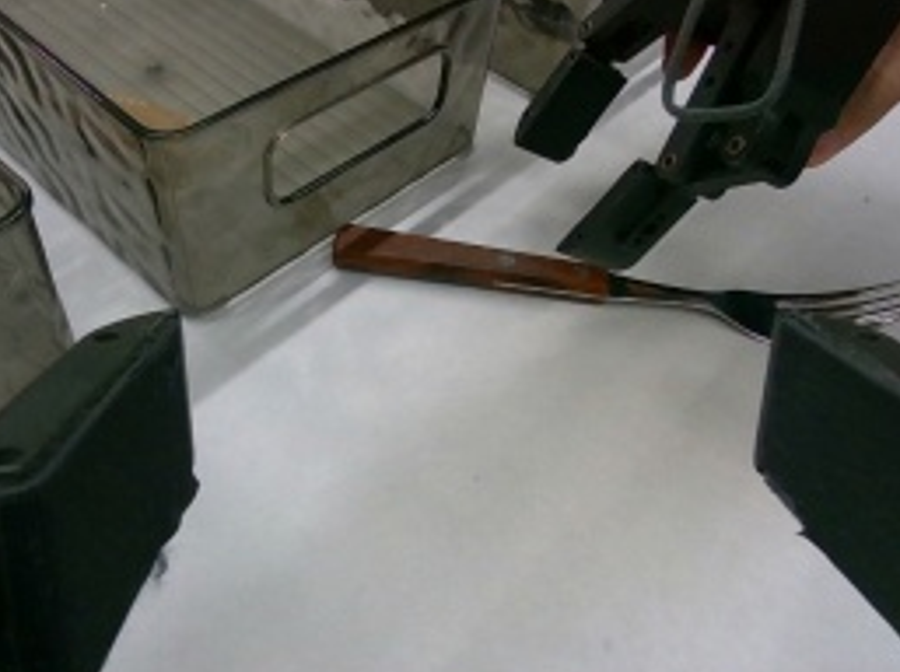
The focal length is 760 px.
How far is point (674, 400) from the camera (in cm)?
25.0
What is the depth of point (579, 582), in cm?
20.7
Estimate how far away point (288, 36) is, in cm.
36.9
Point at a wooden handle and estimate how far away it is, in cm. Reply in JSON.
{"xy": [376, 253], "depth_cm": 26.9}
